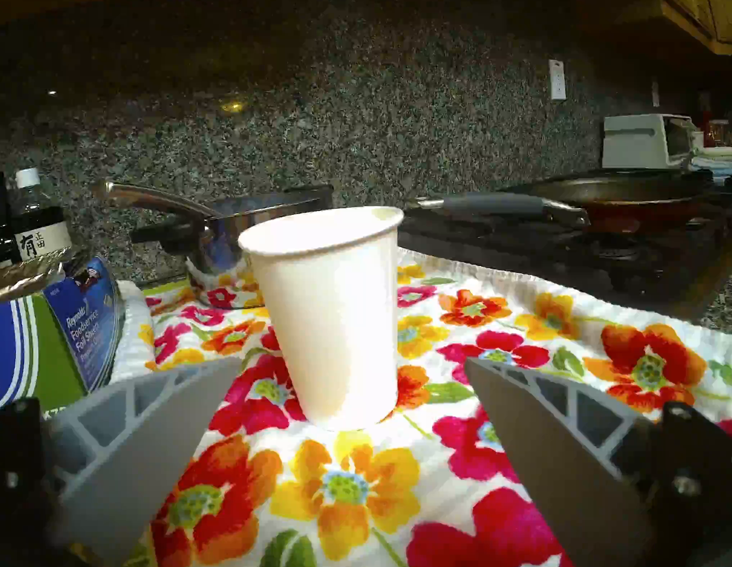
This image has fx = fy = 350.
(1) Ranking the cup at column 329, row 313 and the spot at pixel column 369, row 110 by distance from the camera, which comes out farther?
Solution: The spot at pixel column 369, row 110
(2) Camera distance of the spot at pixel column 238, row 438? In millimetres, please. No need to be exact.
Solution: 185 mm
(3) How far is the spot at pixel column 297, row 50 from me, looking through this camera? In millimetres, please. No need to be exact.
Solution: 567 mm
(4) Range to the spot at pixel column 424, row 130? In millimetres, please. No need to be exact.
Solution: 736 mm
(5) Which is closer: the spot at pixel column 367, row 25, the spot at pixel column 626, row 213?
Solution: The spot at pixel column 626, row 213
